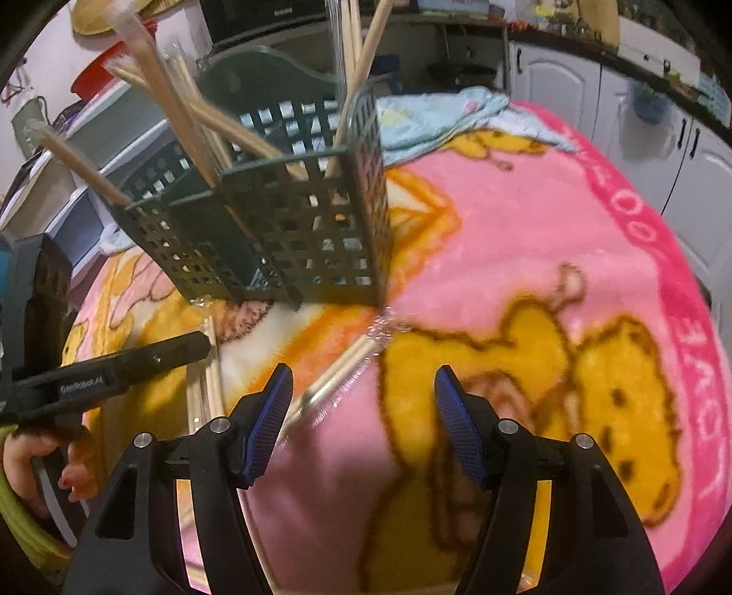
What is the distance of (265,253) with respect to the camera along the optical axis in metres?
0.15

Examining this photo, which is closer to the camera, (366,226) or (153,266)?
(366,226)

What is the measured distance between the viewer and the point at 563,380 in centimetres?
12.4

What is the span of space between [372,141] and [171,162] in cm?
16.6

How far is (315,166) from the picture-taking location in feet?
0.32

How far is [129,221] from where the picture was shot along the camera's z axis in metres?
0.14

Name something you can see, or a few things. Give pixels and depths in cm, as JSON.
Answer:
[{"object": "dark green slotted utensil caddy", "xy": [284, 228], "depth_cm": 13.5}, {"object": "crumpled light blue cloth", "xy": [433, 115], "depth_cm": 30.4}]

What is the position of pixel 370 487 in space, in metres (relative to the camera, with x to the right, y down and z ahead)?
(0.004, 0.091, 0.116)

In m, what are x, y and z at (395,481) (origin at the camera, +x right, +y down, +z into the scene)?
(0.016, 0.088, 0.116)

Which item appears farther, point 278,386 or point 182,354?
point 182,354

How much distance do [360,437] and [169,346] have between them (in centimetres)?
12.6

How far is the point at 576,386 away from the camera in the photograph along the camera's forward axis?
4.71 inches

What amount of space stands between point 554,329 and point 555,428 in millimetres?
60

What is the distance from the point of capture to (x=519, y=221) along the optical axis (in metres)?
0.20

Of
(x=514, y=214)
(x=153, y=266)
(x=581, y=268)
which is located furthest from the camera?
(x=153, y=266)

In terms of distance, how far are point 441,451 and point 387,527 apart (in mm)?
47

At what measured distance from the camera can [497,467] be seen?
0.197ft

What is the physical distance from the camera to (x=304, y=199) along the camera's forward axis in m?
0.11
